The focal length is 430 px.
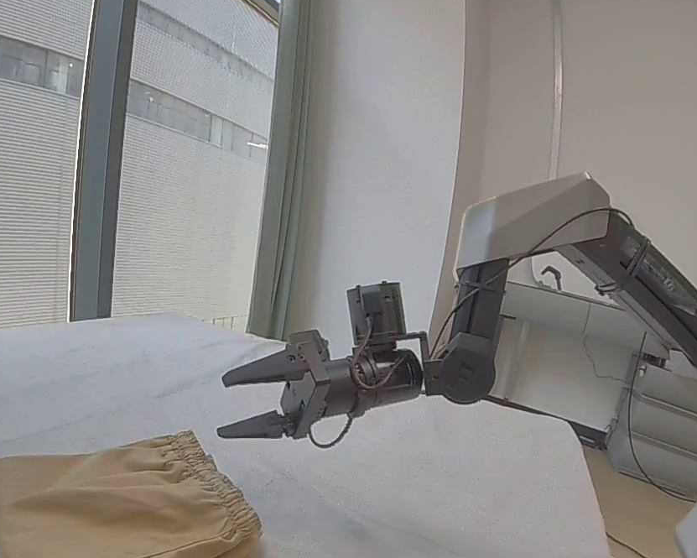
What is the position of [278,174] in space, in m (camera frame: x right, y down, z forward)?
(-0.310, -0.504, 2.110)

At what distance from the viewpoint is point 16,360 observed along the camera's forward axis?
0.729 meters

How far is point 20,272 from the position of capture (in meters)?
1.151

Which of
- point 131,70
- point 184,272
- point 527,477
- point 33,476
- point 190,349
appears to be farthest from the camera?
point 184,272

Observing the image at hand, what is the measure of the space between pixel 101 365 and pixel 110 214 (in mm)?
730

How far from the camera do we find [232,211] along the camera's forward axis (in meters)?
2.094

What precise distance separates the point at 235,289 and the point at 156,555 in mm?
1965

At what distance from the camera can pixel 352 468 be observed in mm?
612

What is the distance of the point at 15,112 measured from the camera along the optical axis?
1.092 metres

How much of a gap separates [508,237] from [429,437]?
19.46 inches

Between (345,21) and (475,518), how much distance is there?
7.480 feet

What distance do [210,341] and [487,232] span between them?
0.989 meters

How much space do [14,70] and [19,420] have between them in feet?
3.942

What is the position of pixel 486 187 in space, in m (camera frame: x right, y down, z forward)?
(0.803, -0.530, 2.650)

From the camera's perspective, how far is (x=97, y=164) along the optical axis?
1.318 metres

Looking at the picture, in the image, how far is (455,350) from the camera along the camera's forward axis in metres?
0.449

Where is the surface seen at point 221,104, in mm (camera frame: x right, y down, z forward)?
(-528, -822, 1952)

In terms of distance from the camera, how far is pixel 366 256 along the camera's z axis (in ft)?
7.119

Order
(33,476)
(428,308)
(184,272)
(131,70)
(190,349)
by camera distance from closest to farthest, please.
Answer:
(33,476) < (190,349) < (131,70) < (184,272) < (428,308)

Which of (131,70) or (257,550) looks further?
(131,70)

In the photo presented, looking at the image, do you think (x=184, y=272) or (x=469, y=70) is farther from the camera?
(x=469, y=70)

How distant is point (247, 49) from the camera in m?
2.120

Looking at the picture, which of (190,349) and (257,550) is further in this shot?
(190,349)
